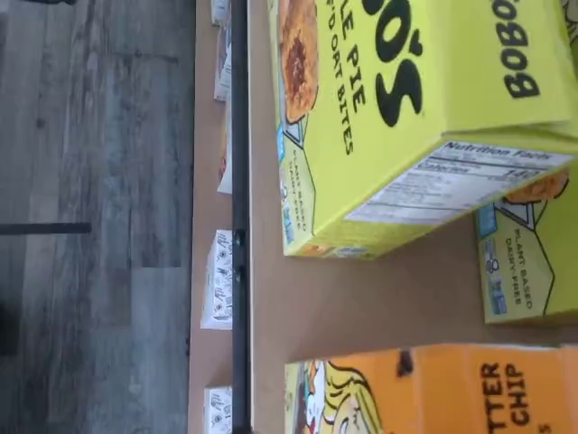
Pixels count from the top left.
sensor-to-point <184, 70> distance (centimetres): 108.6
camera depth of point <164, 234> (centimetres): 98.8
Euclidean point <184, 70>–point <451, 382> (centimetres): 105.6
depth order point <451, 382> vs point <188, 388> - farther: point <188, 388>
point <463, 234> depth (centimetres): 30.5
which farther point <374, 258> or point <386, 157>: point <374, 258>
